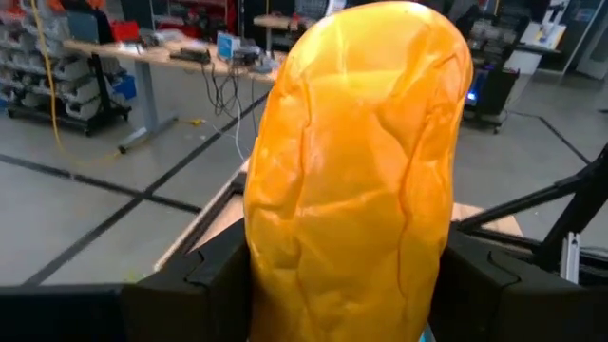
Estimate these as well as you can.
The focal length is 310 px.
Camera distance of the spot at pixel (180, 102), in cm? About 347 cm
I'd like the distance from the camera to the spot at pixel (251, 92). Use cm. About 374 cm
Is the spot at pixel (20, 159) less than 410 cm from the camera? Yep
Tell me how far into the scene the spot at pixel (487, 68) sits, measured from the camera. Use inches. About 135 in
